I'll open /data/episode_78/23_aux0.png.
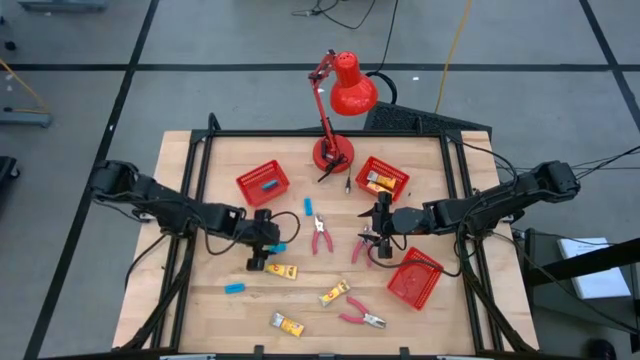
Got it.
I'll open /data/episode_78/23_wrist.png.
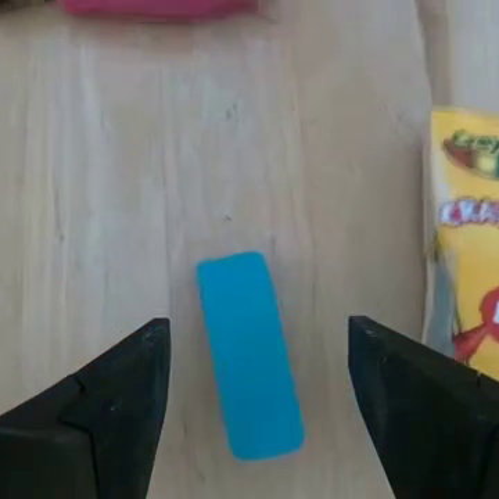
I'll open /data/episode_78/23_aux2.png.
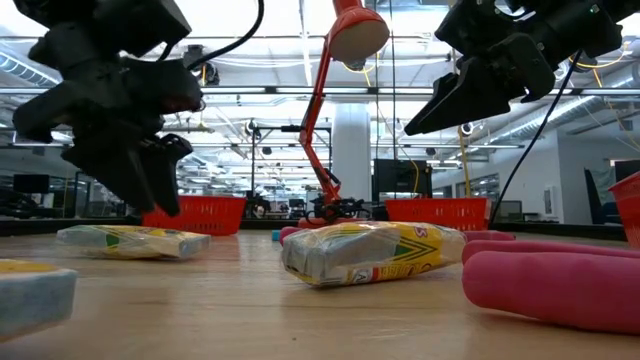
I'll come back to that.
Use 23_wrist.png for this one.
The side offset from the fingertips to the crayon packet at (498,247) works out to 7.3 centimetres to the right.
